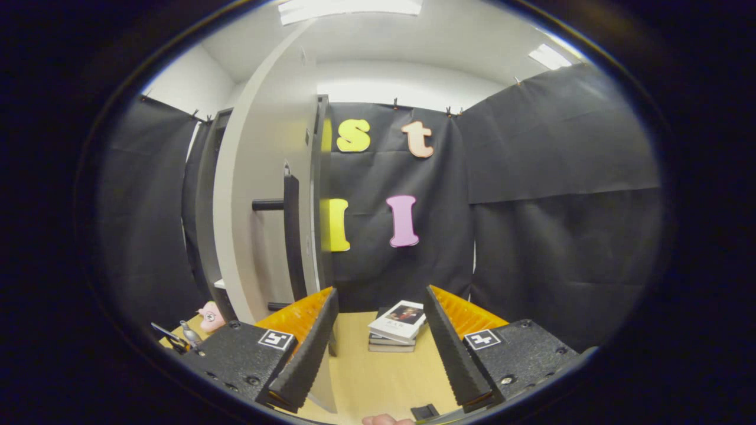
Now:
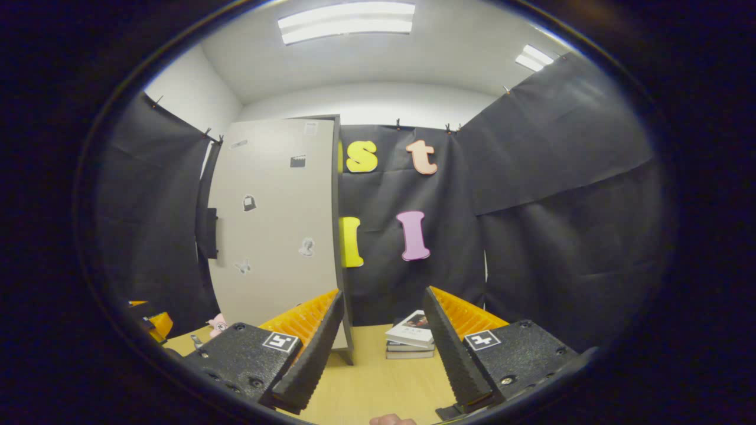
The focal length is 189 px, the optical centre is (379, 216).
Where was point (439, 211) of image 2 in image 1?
[431, 196]
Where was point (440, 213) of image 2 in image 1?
[432, 198]
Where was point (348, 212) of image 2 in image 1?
[335, 193]
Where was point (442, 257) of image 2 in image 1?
[430, 244]
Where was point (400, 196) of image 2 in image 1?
[392, 179]
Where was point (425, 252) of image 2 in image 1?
[414, 239]
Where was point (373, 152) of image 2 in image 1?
[366, 131]
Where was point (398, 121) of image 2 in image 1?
[395, 101]
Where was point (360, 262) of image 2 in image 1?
[346, 246]
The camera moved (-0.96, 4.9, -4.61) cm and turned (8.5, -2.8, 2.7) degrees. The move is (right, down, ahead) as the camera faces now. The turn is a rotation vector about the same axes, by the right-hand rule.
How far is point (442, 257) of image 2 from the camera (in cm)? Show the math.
In image 1: (430, 244)
Lens distortion: too large to triangulate
Depth by eye ≈ 97.9 cm
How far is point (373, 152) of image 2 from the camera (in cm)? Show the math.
In image 1: (366, 131)
Lens distortion: too large to triangulate
Depth by eye ≈ 110.0 cm
